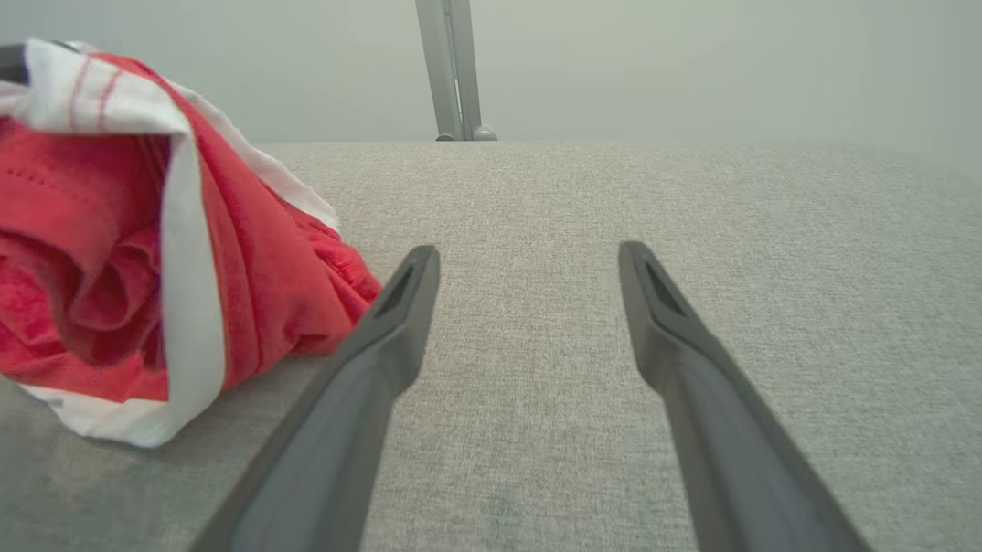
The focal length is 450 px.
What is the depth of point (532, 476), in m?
0.164
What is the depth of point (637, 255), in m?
0.100
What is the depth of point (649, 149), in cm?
38.8
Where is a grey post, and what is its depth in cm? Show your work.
Position in the image: (442, 13)
Opposite edges: (418, 21), (470, 13)
Size in the image = √((470 - 418)² + (21 - 13)²) = 53 px
Real size ≈ 7.5 cm
Depth = focal length · real size / size in the image = 450 · 7.5 / 53 = 63.7 cm
